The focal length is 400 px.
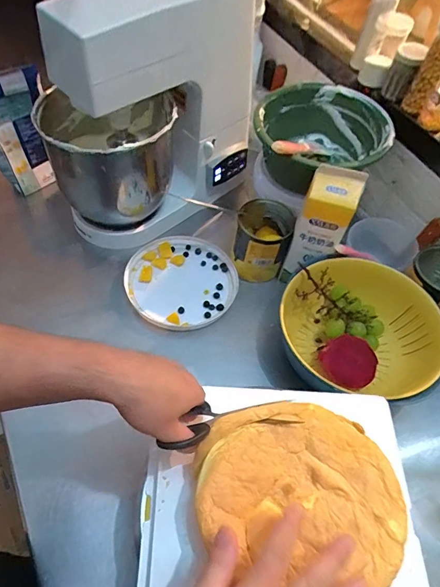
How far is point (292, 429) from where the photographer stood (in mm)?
384

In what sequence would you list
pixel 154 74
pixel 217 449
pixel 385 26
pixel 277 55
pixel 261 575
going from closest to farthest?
pixel 261 575 → pixel 217 449 → pixel 154 74 → pixel 385 26 → pixel 277 55

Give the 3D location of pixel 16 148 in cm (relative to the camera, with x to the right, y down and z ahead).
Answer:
(-38.9, -27.3, 76.6)

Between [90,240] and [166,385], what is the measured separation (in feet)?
1.667

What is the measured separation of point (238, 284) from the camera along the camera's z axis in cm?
74.9

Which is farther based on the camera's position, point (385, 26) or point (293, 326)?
point (385, 26)

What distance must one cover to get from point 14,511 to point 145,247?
1.002 metres

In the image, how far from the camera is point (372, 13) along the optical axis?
2.478 feet

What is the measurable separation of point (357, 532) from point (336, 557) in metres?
0.062

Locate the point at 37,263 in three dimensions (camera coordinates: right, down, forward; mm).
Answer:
(-361, -57, 773)

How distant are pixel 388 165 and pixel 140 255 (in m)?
0.484

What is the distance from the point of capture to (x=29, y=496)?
0.494 m

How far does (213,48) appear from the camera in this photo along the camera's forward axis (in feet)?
2.234

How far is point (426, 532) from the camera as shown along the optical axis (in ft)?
1.783

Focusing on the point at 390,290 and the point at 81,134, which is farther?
the point at 81,134

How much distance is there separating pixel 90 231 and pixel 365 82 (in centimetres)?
57.9

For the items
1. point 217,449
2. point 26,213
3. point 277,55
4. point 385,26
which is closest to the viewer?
point 217,449

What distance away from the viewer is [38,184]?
2.720ft

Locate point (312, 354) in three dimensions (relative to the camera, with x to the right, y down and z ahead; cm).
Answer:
(15.3, 10.6, 68.2)

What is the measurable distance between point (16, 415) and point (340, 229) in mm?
563

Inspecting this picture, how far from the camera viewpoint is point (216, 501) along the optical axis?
337mm

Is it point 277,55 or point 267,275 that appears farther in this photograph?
point 277,55

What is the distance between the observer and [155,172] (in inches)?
28.67
